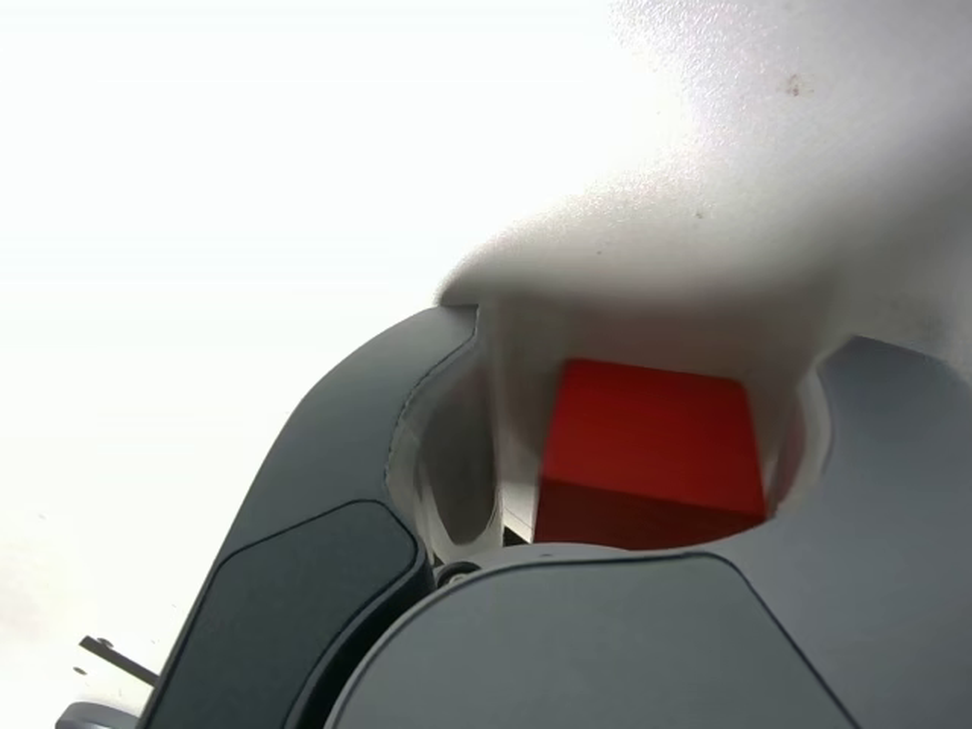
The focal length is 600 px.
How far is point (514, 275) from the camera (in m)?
0.130
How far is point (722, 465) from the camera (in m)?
0.108
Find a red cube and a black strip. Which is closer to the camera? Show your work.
Red cube: pixel (649, 456), depth ≈ 11.1 cm
Black strip: pixel (88, 644), depth ≈ 32.6 cm
Comparison: 11.1 < 32.6
Closer to the camera: red cube
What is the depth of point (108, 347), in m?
0.177
